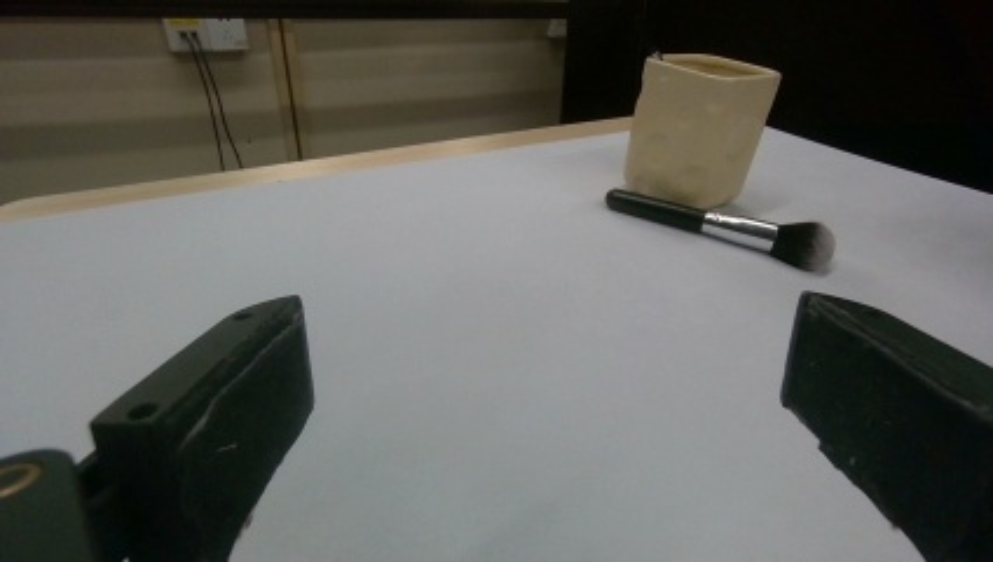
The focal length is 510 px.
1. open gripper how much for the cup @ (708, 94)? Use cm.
About 9.6 cm, judging by the image.
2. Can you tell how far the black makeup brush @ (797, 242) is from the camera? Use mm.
Maybe 350 mm.
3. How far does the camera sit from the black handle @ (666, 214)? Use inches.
It's roughly 15.4 in from the lens.
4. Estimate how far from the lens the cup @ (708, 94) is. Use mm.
Around 359 mm.
